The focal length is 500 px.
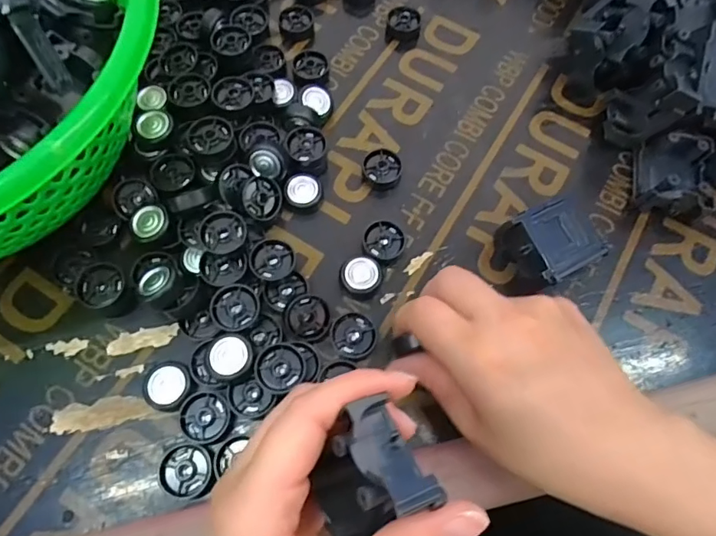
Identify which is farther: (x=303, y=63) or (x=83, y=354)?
(x=303, y=63)

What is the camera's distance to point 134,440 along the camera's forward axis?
245 mm

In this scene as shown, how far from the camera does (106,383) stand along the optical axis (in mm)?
255

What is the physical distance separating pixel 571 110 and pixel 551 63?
39 mm

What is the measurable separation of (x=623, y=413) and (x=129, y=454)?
0.224 m

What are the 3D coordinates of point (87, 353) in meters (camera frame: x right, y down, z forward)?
(-0.141, 0.045, 0.260)

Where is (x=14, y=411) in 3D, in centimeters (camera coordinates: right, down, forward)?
(-17.0, 7.1, 24.7)

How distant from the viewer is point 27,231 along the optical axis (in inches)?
9.45

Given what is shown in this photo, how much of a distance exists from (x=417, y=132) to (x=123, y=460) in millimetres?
250

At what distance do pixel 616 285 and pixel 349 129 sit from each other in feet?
0.612

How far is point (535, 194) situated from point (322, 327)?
0.509 ft

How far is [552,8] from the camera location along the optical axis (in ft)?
1.206

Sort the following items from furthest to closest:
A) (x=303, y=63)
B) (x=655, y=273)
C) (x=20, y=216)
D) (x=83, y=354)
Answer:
1. (x=303, y=63)
2. (x=655, y=273)
3. (x=83, y=354)
4. (x=20, y=216)

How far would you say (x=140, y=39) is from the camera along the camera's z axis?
0.731 ft

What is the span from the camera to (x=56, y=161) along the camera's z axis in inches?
7.72

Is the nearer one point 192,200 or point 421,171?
point 192,200

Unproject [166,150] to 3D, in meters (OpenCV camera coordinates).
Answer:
(-0.111, -0.068, 0.290)

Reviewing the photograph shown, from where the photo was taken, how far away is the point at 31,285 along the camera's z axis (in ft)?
0.892

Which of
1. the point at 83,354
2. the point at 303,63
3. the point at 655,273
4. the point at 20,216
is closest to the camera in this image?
the point at 20,216

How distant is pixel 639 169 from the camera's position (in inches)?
12.23

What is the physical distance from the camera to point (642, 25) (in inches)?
11.76

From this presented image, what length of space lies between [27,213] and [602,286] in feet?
0.976
